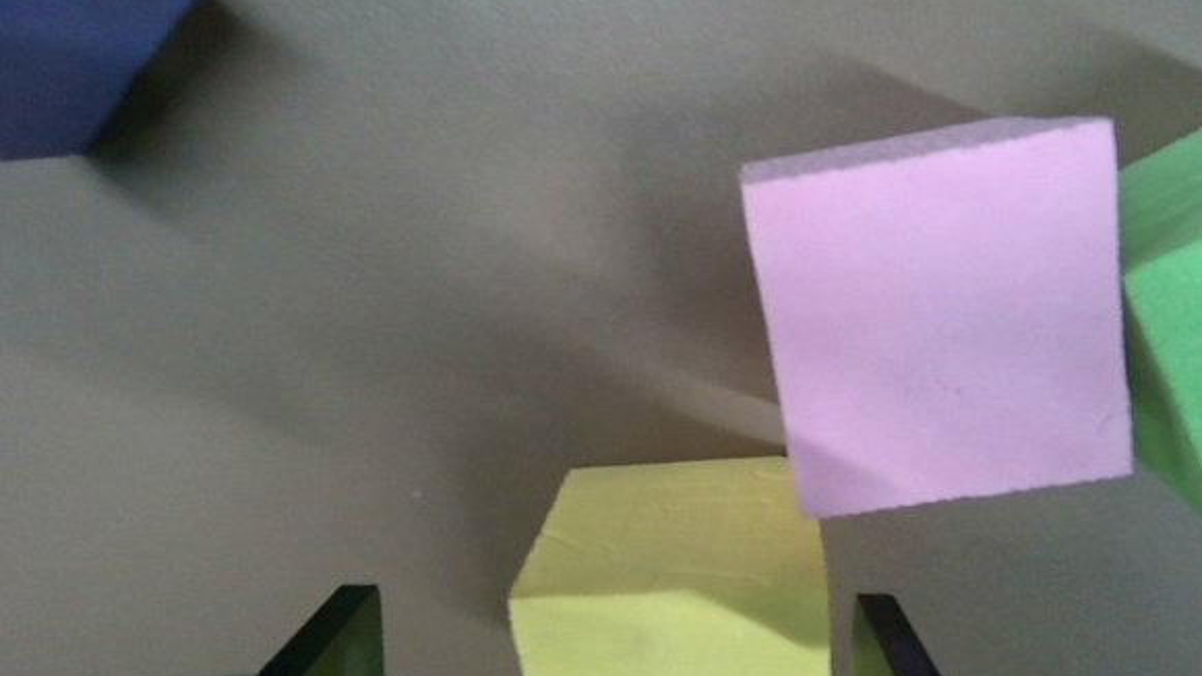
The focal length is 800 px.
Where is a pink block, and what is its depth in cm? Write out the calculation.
Position in the image: (940, 282)
Opposite edges: (771, 341), (1119, 288)
Size in the image = sqrt((1119 - 771)^2 + (341 - 288)^2) = 352 px
Actual size: about 5.9 cm
Distance from the camera = focal length * actual size / size in the image = 800 * 5.9 / 352 = 13.4 cm
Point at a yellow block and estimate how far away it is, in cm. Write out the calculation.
Position in the image: (669, 600)
Opposite edges: (517, 649), (827, 636)
Size in the image = sqrt((827 - 517)^2 + (649 - 636)^2) = 310 px
Actual size: about 6.3 cm
Distance from the camera = focal length * actual size / size in the image = 800 * 6.3 / 310 = 16.3 cm
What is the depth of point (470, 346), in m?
0.211
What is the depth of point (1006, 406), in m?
0.141
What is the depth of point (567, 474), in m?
0.215
